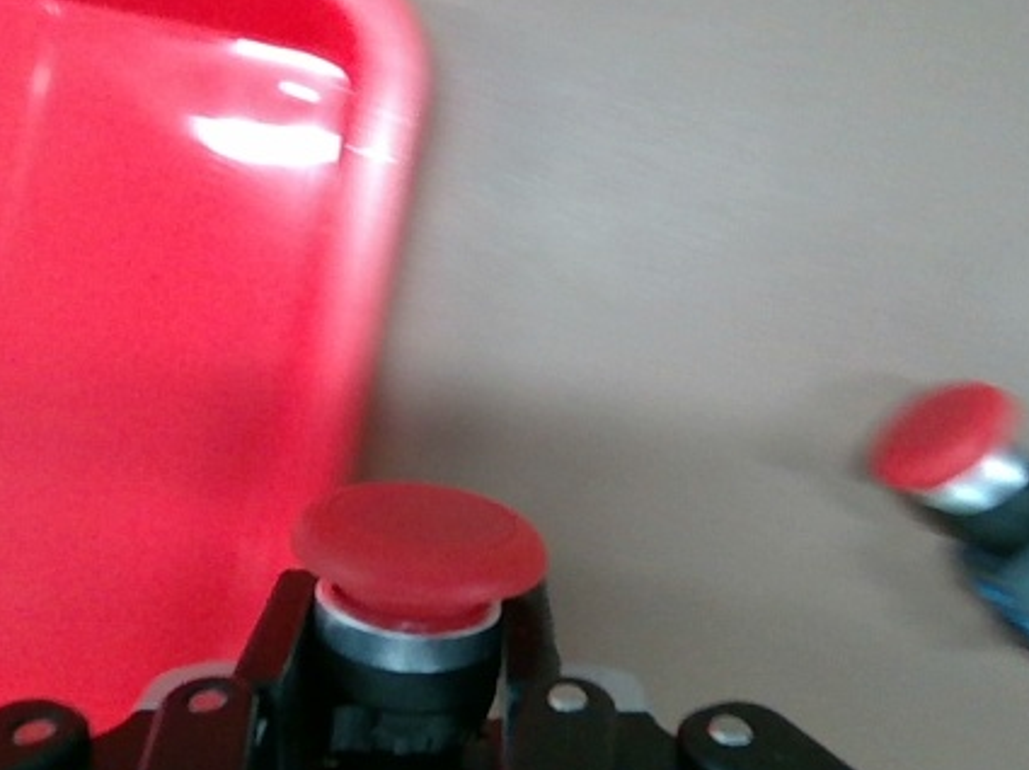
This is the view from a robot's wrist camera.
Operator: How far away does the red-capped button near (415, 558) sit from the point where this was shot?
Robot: It's roughly 13.5 cm from the lens.
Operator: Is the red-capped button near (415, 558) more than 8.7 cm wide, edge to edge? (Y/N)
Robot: N
